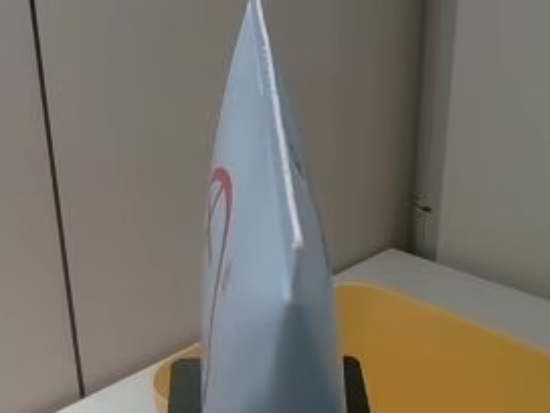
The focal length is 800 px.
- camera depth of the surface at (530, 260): 87.4 cm
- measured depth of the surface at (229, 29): 68.8 cm
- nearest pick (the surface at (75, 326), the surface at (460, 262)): The surface at (75, 326)
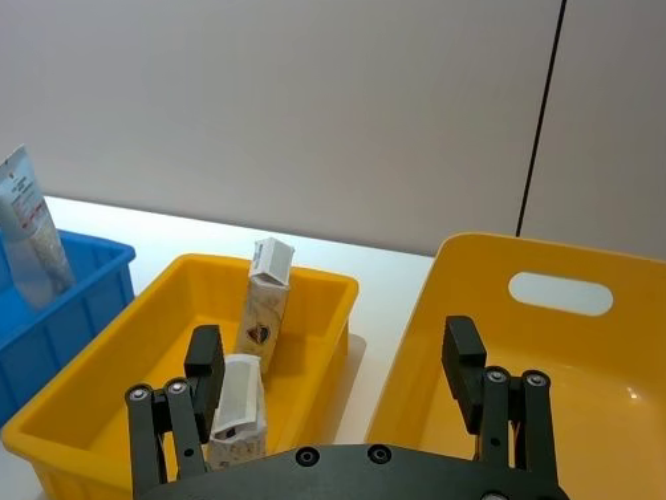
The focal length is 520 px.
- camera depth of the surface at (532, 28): 50.9 cm
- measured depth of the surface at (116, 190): 76.6 cm
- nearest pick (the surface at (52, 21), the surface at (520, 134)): The surface at (520, 134)
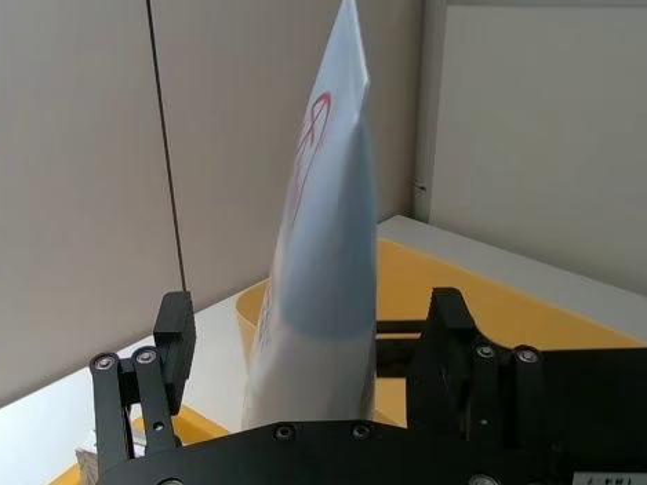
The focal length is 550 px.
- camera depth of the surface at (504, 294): 49.5 cm
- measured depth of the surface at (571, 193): 78.2 cm
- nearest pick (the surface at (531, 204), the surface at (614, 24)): The surface at (614, 24)
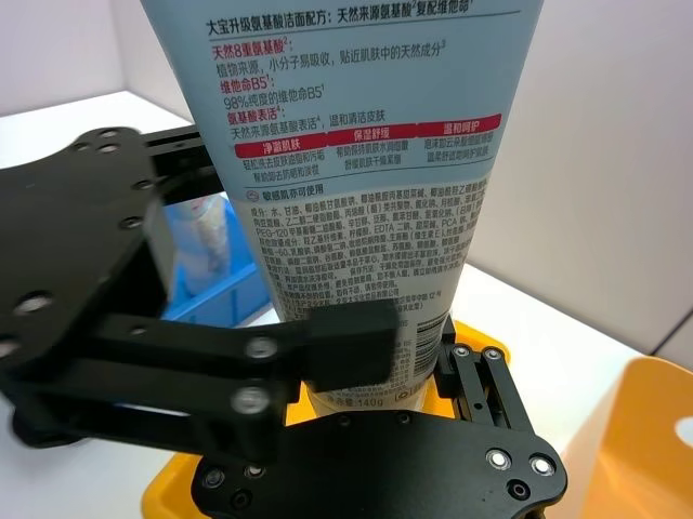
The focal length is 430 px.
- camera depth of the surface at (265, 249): 9.8 cm
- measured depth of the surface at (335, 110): 7.6 cm
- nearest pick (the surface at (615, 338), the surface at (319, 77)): The surface at (319, 77)
